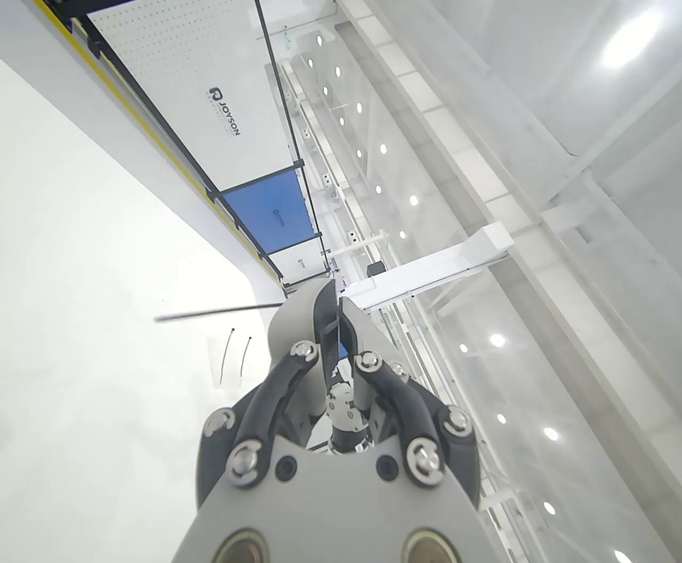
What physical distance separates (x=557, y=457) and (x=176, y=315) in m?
4.36

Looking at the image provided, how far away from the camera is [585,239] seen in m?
2.10

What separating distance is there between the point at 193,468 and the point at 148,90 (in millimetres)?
2197

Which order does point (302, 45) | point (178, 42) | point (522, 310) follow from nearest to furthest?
point (178, 42) → point (522, 310) → point (302, 45)

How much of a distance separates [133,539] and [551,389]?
3773 mm

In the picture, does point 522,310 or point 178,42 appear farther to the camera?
point 522,310

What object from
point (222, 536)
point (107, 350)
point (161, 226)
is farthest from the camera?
point (161, 226)

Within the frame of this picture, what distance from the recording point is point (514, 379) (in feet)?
10.61

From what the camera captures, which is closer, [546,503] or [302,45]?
[546,503]

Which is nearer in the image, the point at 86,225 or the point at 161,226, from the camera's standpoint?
the point at 86,225

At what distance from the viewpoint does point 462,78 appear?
2645 mm

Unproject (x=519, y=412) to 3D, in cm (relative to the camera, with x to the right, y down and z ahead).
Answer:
(254.4, 161.0, 331.2)

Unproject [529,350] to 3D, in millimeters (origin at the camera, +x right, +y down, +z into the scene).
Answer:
(2322, 657, 2888)

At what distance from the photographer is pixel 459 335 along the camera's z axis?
4118mm

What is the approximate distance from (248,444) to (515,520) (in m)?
5.87

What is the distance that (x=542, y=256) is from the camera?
2373mm

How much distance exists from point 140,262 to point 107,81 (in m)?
1.91

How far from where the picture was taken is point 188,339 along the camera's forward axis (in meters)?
0.40

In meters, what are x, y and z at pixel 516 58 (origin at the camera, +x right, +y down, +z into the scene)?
(1.631, -2.092, 2.046)

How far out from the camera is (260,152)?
2063mm

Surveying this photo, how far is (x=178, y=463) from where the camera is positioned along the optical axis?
0.931ft

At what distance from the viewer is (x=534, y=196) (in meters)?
2.38

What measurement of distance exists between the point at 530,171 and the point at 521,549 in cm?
564.6
